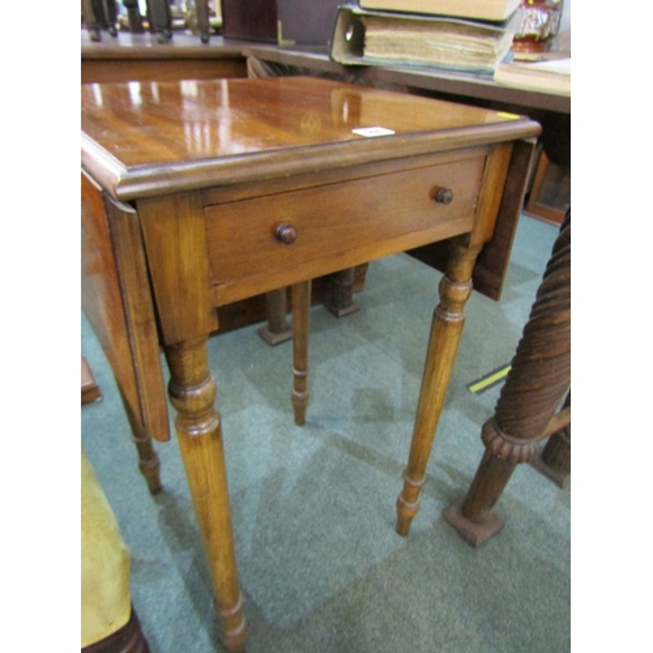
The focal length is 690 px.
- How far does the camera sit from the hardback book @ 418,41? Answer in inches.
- 37.1 inches
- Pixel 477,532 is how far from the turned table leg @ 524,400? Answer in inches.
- 10.3 inches
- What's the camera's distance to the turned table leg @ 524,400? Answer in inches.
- 38.1 inches
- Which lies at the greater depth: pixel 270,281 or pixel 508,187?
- pixel 508,187
